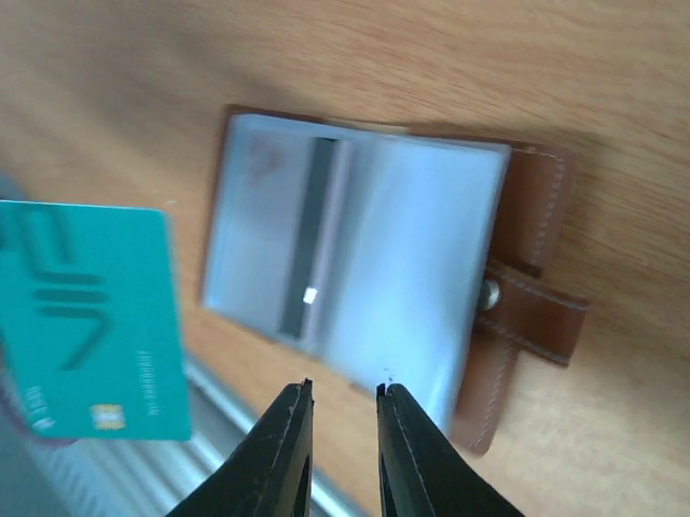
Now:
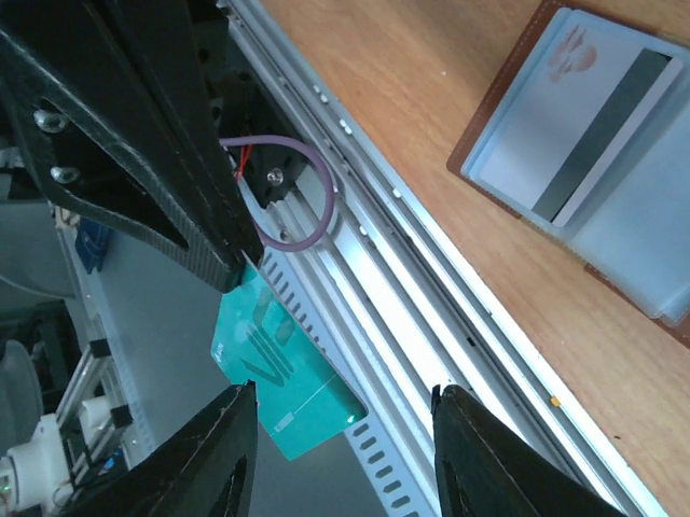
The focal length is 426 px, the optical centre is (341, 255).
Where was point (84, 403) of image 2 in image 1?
out of view
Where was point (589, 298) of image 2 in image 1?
[371, 417]
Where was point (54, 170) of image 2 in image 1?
out of view
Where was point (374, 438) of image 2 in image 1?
out of view
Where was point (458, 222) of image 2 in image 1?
[228, 360]
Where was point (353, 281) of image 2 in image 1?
[153, 460]
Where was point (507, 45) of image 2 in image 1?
[214, 161]
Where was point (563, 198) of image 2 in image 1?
[299, 310]
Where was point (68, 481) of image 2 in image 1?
out of view
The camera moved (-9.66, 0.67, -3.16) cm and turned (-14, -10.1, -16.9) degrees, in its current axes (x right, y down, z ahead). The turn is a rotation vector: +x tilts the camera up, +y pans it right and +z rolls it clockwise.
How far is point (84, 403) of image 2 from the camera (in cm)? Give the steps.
Same point in image 1: out of view, so can't triangulate
Depth by eye ≈ 68.2 cm
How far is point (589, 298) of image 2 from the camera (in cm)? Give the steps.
Same point in image 1: (371, 417)
Lens distortion: small
Without the rotation = (371, 417) rotated by (14, 10.1, 16.9) degrees = (411, 321)
Parallax in x = 411 - 589 = -178 px
Pixels from centre = 411 - 341 = 70 px
Depth = (focal length * move right - pixels from centre * move ahead) / parallax = (426 * (-9.66) - 70 * (-3.16)) / (-178) = (-4115.16 - (-221.2)) / (-178) = -3893.96 / (-178) = 21.9 cm
